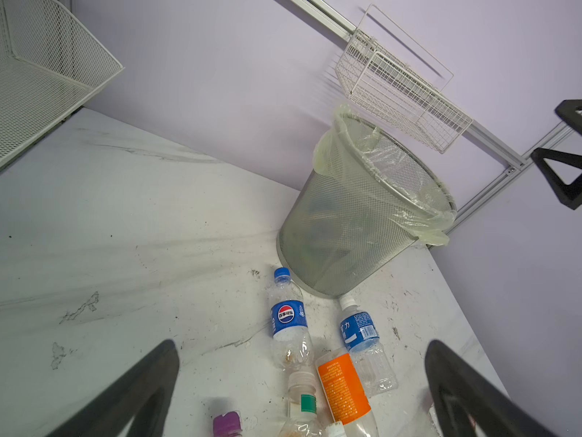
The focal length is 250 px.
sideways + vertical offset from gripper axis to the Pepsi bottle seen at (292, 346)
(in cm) left by 1 and down by 24
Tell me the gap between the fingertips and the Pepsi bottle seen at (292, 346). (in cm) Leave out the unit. 31
